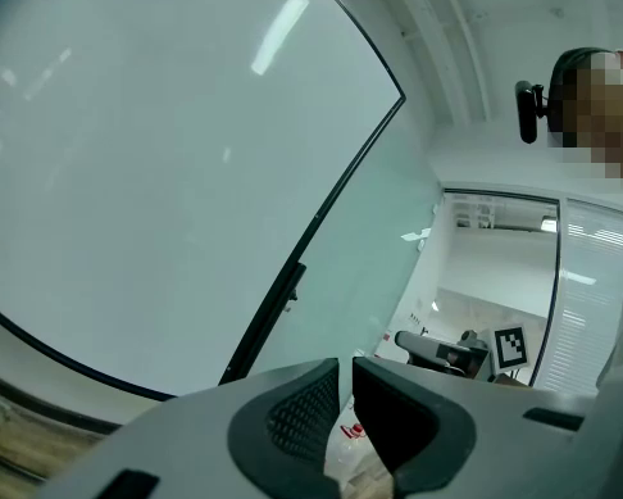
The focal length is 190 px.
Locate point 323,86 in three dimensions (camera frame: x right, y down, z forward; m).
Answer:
(0.015, -0.324, 0.329)

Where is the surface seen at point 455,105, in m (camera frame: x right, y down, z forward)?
(1.292, -1.404, 1.317)

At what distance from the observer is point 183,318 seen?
0.269 m

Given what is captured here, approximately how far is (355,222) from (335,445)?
140.5 cm

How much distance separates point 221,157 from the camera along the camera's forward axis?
26.5 cm

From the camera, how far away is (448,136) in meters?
1.445

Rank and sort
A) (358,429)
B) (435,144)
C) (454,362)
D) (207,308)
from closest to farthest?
(454,362), (207,308), (358,429), (435,144)

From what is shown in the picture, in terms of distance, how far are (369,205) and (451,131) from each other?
148.8 centimetres

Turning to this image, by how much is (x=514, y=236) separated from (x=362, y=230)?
109.06 inches

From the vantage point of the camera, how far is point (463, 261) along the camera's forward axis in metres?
2.299

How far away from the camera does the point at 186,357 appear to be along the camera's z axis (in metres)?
0.273

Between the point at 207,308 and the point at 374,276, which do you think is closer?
the point at 207,308

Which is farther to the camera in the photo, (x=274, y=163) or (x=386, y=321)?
(x=386, y=321)

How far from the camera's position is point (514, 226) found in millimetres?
1893

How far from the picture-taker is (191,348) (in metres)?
0.279

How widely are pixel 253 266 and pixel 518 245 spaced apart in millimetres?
3276

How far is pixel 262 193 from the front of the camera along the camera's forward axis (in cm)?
31.2
